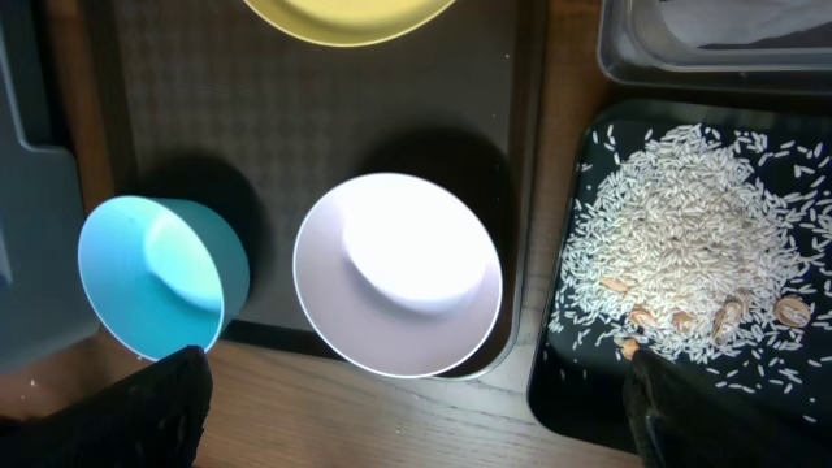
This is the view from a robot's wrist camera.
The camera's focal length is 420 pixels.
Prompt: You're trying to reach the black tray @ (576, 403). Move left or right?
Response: Right.

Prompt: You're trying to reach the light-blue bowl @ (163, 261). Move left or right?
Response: Left.

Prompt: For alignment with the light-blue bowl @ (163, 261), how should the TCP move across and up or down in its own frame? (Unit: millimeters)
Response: Left: 198 millimeters, down: 88 millimeters.

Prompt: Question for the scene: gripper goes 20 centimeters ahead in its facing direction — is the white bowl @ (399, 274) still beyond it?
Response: No.

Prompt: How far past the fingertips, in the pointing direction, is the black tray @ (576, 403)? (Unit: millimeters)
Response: 124 millimeters.

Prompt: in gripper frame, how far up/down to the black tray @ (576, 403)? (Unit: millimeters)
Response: Down: 136 millimeters.

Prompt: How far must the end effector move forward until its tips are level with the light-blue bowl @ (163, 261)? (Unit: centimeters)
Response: 21.8 centimeters.

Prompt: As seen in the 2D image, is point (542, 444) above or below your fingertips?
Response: Below.

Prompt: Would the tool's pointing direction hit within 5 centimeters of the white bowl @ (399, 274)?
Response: No.

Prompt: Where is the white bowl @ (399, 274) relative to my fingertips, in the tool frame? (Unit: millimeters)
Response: Left: 9 millimeters, down: 69 millimeters, forward: 168 millimeters.

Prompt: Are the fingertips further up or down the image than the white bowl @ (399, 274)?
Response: Down.

